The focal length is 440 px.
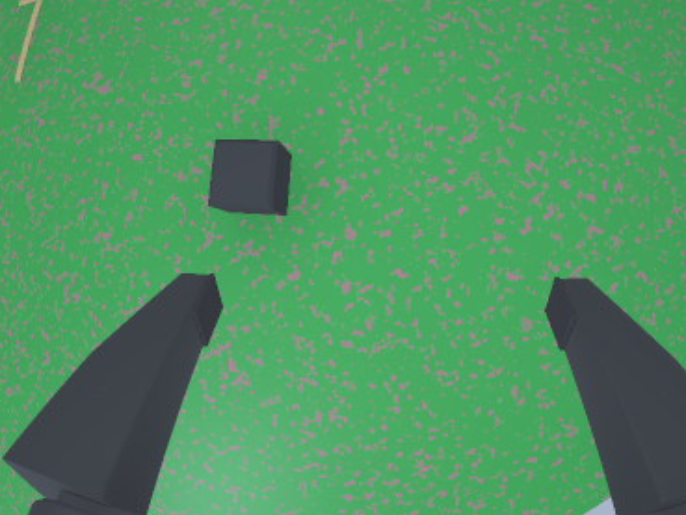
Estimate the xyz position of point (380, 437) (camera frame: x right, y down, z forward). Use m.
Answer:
(0.014, 0.073, 0.169)

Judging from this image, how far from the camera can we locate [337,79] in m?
0.173

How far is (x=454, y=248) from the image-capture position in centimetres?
16.6

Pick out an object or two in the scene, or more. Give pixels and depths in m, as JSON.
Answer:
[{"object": "block", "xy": [250, 177], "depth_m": 0.151}, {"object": "hex key", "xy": [30, 30], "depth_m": 0.193}]

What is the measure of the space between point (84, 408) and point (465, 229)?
0.141 meters

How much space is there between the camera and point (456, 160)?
0.546 feet

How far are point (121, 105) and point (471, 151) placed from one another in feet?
0.531

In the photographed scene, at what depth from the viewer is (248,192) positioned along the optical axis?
0.151 meters

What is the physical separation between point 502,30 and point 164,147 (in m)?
0.158

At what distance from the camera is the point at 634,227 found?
0.157m

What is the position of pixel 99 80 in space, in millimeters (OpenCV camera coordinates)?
(-125, -83, 187)

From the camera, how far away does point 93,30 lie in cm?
18.9

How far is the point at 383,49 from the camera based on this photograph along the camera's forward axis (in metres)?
0.170

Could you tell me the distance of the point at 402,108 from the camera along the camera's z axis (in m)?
0.169
